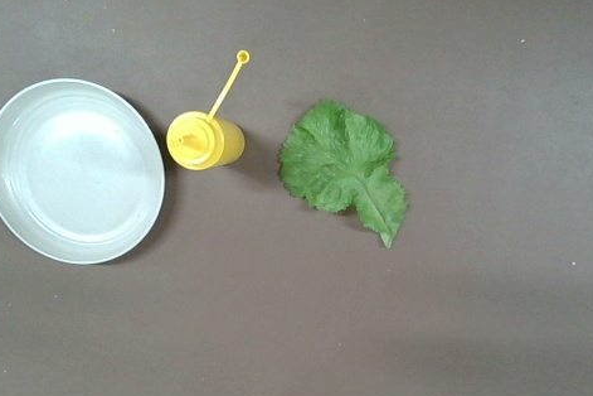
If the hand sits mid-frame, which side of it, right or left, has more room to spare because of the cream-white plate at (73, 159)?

right

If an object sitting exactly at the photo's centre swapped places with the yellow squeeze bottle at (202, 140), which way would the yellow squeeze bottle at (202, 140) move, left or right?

right

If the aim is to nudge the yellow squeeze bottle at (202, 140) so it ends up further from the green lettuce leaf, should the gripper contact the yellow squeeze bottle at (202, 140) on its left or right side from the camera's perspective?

right

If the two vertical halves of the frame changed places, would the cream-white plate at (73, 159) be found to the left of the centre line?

no

